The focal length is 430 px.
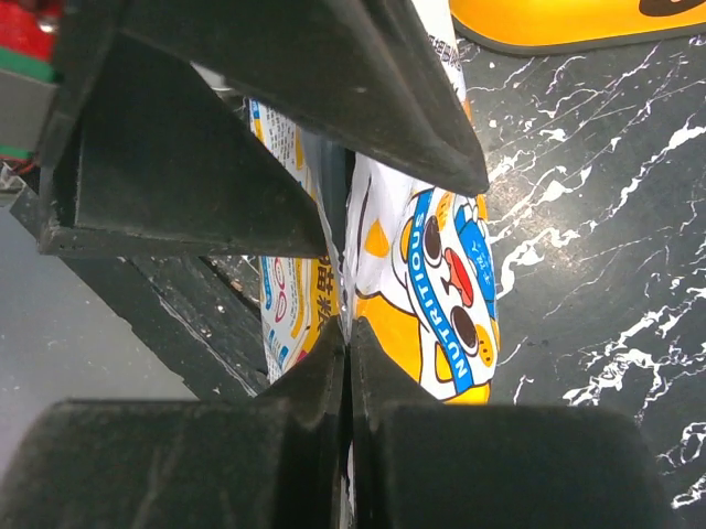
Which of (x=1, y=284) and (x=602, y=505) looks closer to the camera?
(x=602, y=505)

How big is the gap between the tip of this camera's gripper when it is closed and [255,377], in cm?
34.3

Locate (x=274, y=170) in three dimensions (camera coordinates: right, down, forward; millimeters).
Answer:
(-25, -30, 134)

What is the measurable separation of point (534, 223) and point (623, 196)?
77 mm

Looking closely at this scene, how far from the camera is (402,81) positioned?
0.252 ft

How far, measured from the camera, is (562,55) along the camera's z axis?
361mm

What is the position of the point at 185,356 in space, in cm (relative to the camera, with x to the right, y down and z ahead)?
(-18.3, 9.6, 47.0)

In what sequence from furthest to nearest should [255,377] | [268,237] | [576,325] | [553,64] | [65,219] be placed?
[255,377] > [576,325] > [553,64] > [268,237] > [65,219]

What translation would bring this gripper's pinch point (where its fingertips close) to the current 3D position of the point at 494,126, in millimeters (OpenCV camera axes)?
(126, -145, 230)

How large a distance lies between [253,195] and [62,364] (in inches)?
19.82

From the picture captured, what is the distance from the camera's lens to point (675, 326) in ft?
1.26

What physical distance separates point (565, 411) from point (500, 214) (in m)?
0.38

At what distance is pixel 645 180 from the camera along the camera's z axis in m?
0.37

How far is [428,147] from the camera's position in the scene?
83mm

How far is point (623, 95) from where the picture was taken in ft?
1.18

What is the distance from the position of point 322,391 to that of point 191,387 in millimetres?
443

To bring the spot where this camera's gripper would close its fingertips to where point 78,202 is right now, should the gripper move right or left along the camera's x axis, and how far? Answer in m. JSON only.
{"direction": "left", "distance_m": 0.060}

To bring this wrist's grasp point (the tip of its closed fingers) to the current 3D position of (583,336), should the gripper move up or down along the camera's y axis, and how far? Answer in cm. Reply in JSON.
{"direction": "down", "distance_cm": 4.3}

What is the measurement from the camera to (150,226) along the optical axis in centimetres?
10.5

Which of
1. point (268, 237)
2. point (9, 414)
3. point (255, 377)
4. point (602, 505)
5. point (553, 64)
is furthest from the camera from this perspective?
point (9, 414)

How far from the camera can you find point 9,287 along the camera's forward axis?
1.616 ft

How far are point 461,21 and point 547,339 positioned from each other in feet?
0.96

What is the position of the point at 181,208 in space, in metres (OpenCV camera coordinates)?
(-0.044, -0.015, 0.110)

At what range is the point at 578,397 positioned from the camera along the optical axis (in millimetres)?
409

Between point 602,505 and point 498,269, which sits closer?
point 602,505

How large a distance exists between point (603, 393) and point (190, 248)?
1.378 ft

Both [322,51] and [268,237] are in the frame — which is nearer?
[322,51]
